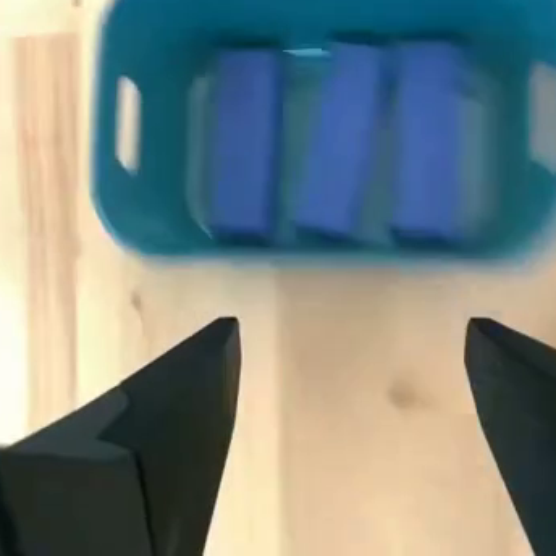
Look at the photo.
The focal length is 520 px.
**Before I do anything, I need to know how wide the purple block at (336, 170) is.
Options: 4.6 cm | 2.5 cm | 1.3 cm**
2.5 cm

**How long is the purple block at (336, 170) in actual size?
Options: 4.6 cm | 2.7 cm | 7.7 cm | 1.6 cm**
7.7 cm

**In this picture, how far from the camera is the blue tray?
Options: 12.6 cm | 19.2 cm | 29.3 cm | 8.2 cm**
19.2 cm

